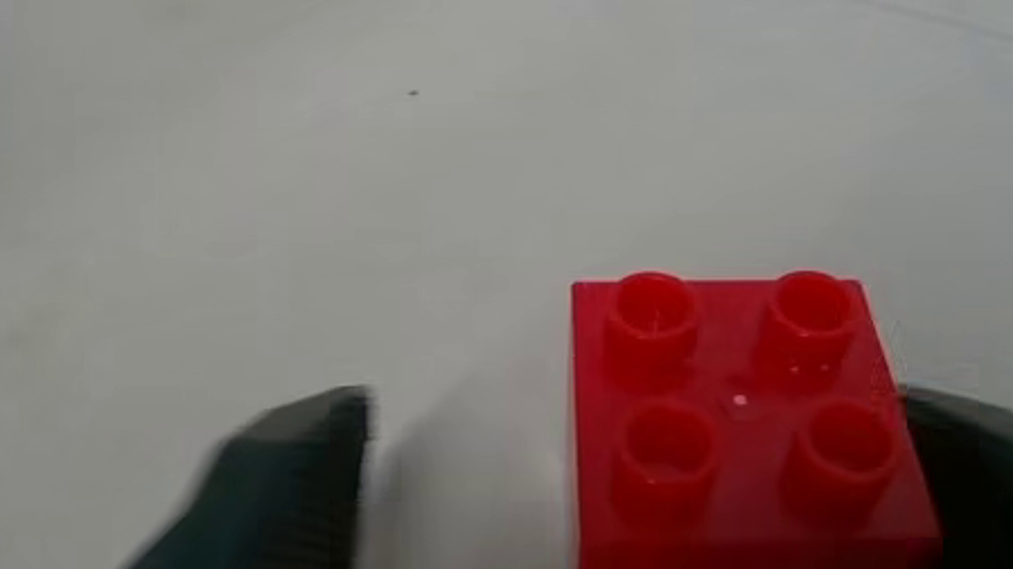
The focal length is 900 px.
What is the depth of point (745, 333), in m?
0.088
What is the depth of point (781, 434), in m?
0.080
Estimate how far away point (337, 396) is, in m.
0.098
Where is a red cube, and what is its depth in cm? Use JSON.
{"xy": [752, 466], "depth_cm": 7.9}
